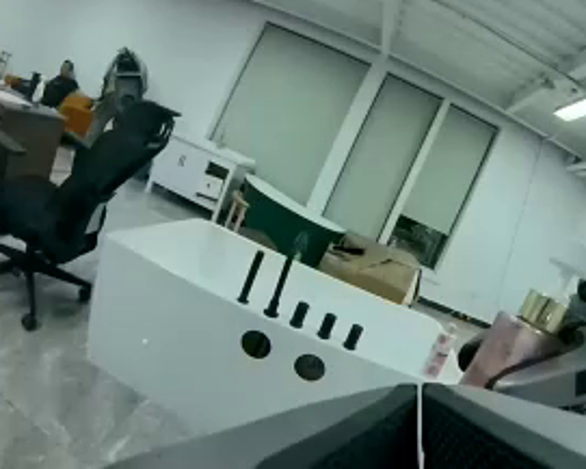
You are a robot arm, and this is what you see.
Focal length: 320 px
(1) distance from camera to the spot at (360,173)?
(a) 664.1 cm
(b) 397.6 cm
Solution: b
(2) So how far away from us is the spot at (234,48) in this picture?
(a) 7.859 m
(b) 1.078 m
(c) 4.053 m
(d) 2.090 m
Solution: c
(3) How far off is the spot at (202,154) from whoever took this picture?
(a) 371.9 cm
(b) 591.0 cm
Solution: a
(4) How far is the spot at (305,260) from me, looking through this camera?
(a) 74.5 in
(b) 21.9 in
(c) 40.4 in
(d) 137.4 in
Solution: d
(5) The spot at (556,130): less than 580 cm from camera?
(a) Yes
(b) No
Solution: a
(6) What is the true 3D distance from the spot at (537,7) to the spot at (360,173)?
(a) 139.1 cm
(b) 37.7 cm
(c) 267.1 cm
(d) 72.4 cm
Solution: c
